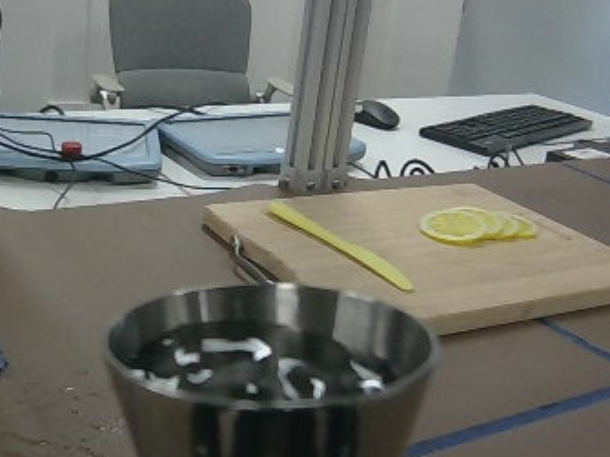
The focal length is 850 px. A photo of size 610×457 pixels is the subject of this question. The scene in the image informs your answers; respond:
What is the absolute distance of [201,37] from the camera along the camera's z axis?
2.466 meters

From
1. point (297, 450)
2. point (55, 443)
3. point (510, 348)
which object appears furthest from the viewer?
point (510, 348)

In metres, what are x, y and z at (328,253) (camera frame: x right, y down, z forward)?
(0.018, 0.020, 0.691)

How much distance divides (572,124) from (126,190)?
1.026 meters

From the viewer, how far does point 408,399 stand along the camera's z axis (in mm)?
221

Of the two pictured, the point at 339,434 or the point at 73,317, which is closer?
the point at 339,434

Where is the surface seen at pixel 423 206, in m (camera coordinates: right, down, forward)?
(0.113, -0.022, 0.837)

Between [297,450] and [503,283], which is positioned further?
[503,283]

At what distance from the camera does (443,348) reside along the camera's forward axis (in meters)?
0.612

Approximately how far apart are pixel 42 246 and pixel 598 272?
1.513 feet

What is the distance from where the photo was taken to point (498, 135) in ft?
5.243

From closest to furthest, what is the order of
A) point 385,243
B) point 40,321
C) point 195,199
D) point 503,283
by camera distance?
point 40,321, point 503,283, point 385,243, point 195,199

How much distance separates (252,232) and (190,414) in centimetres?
51.0

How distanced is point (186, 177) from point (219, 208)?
0.457 metres

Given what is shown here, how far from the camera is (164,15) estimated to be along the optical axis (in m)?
2.388

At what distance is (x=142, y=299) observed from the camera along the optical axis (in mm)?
613

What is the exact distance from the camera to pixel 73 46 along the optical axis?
8.818 ft

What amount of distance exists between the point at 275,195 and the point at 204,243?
0.133m

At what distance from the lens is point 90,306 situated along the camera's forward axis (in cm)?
58.8

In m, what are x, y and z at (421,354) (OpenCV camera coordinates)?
(0.031, 0.034, 0.236)

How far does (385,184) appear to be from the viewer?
93.5 centimetres

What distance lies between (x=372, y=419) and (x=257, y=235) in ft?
1.633

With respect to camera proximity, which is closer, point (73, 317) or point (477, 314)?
point (73, 317)
